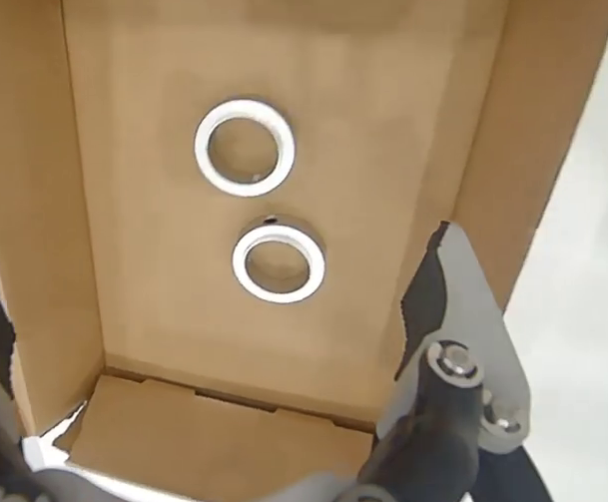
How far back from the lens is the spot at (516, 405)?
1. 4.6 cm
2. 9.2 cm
2
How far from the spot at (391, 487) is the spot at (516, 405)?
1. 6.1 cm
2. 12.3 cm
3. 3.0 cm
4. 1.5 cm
3
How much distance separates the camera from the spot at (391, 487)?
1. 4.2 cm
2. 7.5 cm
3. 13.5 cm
2
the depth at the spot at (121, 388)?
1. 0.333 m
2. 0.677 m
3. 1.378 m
1
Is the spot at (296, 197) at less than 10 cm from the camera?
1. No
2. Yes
1
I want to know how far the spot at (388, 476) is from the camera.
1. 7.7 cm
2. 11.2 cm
1
